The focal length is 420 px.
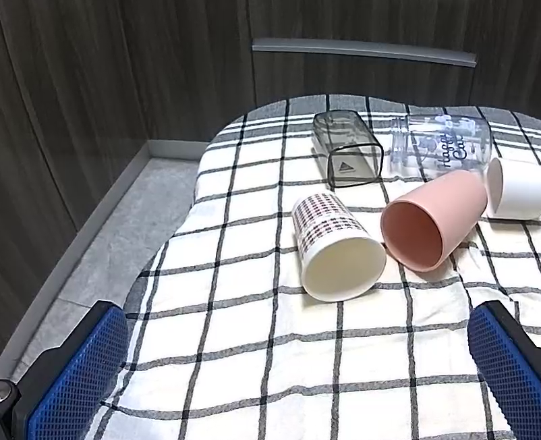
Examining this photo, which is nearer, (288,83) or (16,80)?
(16,80)

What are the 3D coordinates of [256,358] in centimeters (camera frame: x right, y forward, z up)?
(-1.2, 32.9, -11.4)

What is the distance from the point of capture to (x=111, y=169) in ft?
3.80

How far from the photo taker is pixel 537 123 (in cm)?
56.4

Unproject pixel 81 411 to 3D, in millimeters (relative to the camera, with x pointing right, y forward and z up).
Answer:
(-44, 82, -45)

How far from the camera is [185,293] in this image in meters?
0.38

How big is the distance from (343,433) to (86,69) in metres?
1.02

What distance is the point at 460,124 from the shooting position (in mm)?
444

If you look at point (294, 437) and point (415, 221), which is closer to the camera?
point (294, 437)

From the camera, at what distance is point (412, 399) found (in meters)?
0.29

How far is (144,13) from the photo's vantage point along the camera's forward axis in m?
1.03

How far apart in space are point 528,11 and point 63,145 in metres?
1.20

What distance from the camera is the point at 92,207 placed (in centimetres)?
109.4

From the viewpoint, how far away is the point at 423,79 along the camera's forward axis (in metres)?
0.99

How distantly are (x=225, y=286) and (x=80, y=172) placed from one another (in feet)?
2.63

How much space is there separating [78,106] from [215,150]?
1.993ft

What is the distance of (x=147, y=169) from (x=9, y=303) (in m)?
0.71

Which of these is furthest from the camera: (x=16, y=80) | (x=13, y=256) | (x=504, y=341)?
(x=13, y=256)

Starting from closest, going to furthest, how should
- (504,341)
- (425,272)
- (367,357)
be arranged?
(504,341), (367,357), (425,272)

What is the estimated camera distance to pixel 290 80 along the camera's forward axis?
108.5 cm

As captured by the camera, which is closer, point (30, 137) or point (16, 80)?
point (16, 80)

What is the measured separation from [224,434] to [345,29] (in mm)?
951

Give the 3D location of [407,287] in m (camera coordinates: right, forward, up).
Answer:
(0.126, 0.369, -0.064)
